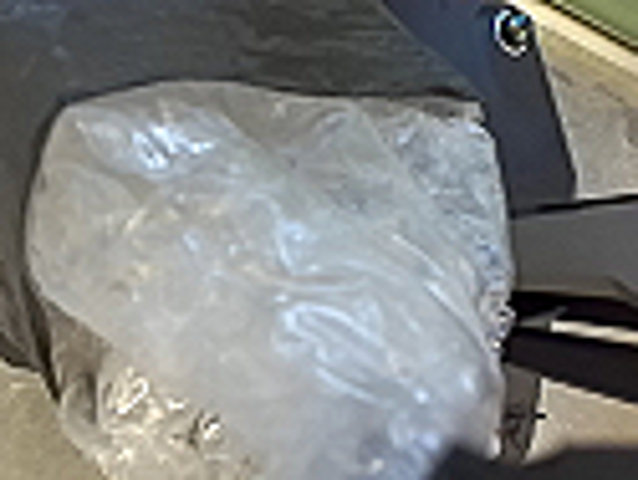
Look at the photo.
The distance between the lens and the surface at column 615, row 262 is 0.16 m.
The surface at column 579, row 33 sits 1.02 m from the camera.
A string stretched from the surface at column 604, row 125 to the surface at column 451, row 451 would measure 1.16 m.
Between the surface at column 451, row 451 and the surface at column 523, row 109, the one that lies farther from the camera is the surface at column 523, row 109.
The estimated depth of the surface at column 604, row 125 from the camera is 1.05 m.
Between the surface at column 558, row 242 and the surface at column 579, row 53, the lens is nearest to the surface at column 558, row 242.
